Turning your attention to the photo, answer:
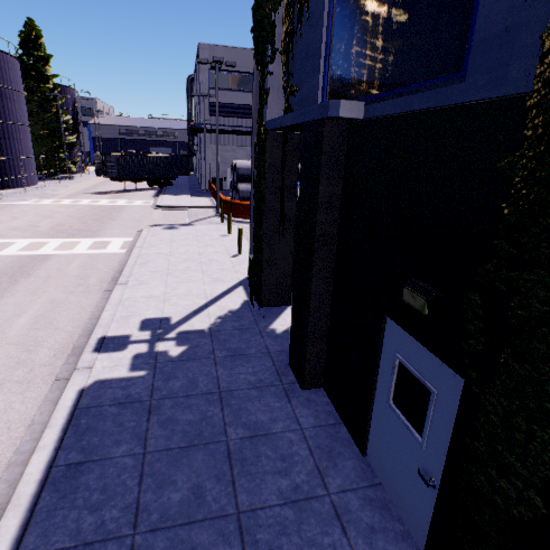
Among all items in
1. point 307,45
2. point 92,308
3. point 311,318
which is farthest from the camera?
point 92,308

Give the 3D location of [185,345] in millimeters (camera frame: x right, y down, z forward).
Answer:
(-2107, 1662, 8525)

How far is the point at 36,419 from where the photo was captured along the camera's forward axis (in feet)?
20.9

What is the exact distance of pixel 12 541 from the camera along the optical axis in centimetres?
423

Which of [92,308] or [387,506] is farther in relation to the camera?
[92,308]

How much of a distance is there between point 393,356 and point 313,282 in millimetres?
2108

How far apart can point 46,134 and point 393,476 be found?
5397 cm

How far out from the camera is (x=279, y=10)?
8340 millimetres

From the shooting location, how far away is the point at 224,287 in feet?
40.1

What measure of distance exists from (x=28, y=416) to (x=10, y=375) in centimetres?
161

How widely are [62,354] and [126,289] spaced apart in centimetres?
350

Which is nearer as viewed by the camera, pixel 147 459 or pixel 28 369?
pixel 147 459

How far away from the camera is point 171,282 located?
1241cm

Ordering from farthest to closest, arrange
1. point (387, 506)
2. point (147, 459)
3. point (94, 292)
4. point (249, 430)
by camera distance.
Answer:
point (94, 292)
point (249, 430)
point (147, 459)
point (387, 506)

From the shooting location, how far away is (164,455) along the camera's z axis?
549 cm

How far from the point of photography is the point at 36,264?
14.4m

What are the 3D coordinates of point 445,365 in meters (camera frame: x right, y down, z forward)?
(1.79, 0.95, 3.75)

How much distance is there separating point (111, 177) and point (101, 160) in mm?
1945

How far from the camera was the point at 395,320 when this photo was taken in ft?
14.8

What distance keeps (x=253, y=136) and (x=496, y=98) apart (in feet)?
31.7

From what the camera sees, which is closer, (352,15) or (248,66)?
(352,15)

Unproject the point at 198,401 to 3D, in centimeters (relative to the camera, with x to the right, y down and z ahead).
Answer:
(-140, 233, 667)

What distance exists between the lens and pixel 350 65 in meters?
5.73
